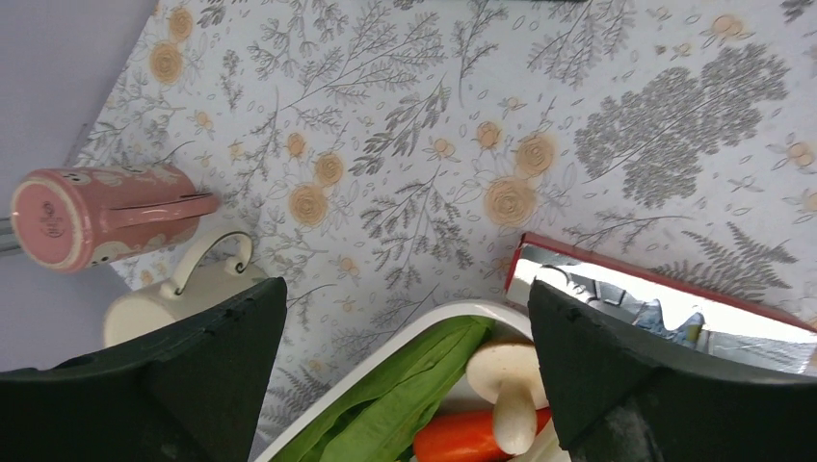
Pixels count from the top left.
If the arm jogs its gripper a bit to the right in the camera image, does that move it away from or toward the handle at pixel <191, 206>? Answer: Away from
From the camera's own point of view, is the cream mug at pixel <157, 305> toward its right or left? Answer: Left
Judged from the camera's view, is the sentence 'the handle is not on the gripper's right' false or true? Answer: True
